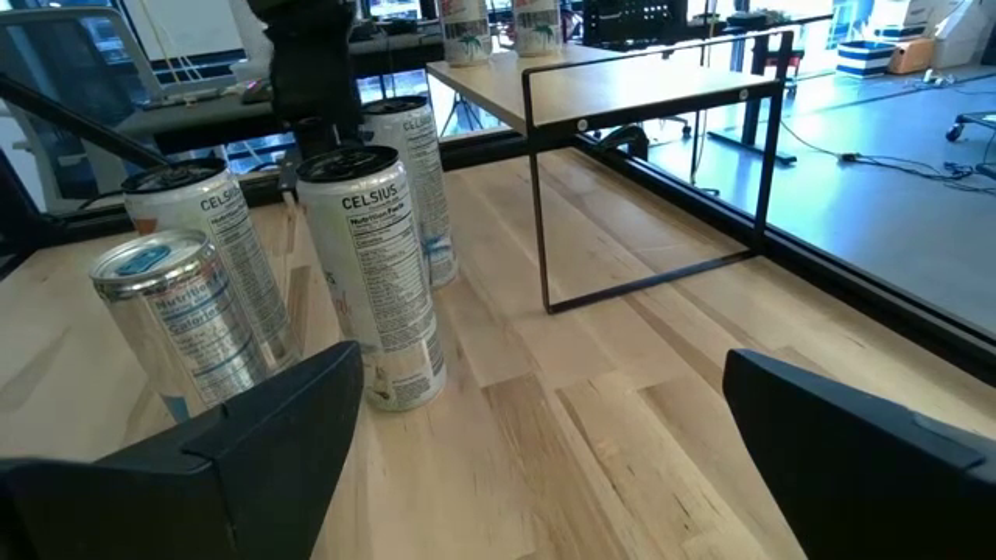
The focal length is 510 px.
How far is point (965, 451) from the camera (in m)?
0.065
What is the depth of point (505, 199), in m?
0.615
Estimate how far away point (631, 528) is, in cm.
23.9
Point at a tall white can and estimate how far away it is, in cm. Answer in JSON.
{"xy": [472, 30], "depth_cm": 58.0}
